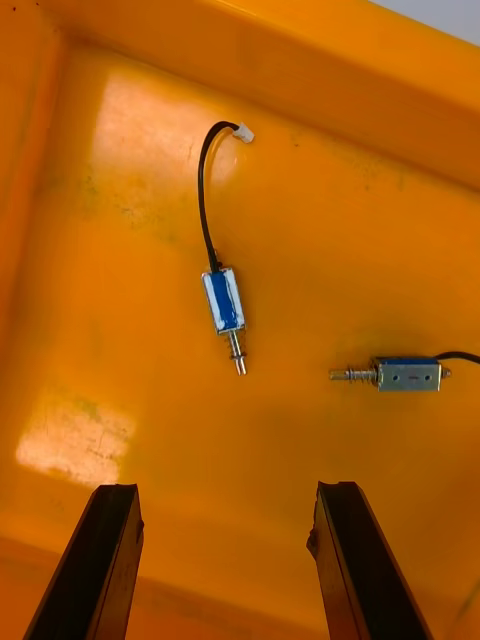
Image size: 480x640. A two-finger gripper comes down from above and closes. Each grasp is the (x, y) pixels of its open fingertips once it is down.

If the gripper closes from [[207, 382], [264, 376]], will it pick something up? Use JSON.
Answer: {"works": false, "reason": "slips"}

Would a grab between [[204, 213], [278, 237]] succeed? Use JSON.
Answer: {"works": false, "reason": "slips"}

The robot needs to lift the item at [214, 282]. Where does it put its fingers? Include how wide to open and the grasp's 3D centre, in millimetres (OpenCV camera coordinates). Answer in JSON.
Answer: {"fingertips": [[187, 306], [262, 290]], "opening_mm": 37, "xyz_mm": [-3, -6, 192]}

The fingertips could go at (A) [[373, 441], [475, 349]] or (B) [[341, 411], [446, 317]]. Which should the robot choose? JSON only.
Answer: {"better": "B", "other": "slips"}

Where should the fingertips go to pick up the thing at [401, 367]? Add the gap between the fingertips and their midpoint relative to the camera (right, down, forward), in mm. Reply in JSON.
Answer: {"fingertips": [[376, 400], [383, 334]], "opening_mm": 36, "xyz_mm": [76, 29, 198]}

